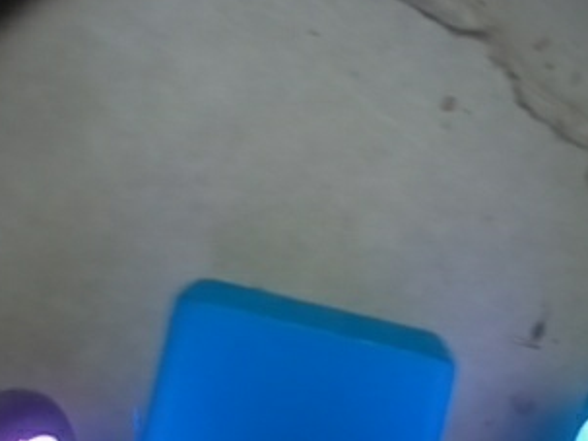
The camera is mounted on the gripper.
* **estimated 3D distance, the surface at [195, 109] to the surface at [231, 16]:** 1.2 centimetres
* **estimated 3D distance, the surface at [458, 329] to the surface at [441, 6]:** 3.9 centimetres
* **estimated 3D distance, the surface at [146, 428] to the surface at [338, 305]:** 2.6 centimetres
* **the surface at [441, 6] camera depth:** 7.7 centimetres
